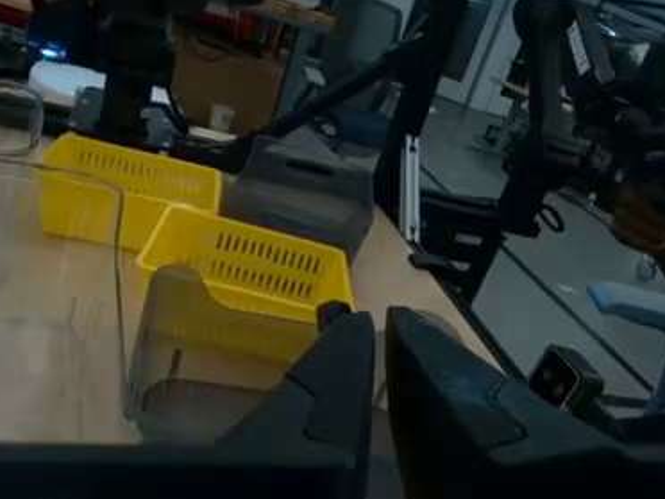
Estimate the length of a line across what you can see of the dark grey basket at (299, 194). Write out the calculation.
Actual size ≈ 17.7 cm
Edges: (241, 173), (371, 219)
Size in the image = sqrt((371 - 241)^2 + (219 - 173)^2) = 138 px
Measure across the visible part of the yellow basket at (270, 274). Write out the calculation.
Actual size ≈ 16.4 cm
Edges: (146, 245), (349, 287)
Size in the image = sqrt((349 - 146)^2 + (287 - 245)^2) = 207 px
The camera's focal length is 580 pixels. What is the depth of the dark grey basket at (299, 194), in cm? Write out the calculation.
Depth = focal length * actual size / size in the image = 580 * 17.7 / 138 = 74.4 cm
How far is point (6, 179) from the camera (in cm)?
54.9
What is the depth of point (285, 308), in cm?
38.8
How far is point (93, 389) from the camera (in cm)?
34.1
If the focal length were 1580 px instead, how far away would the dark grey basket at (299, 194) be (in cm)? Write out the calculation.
Depth = focal length * actual size / size in the image = 1580 * 17.7 / 138 = 202.7 cm
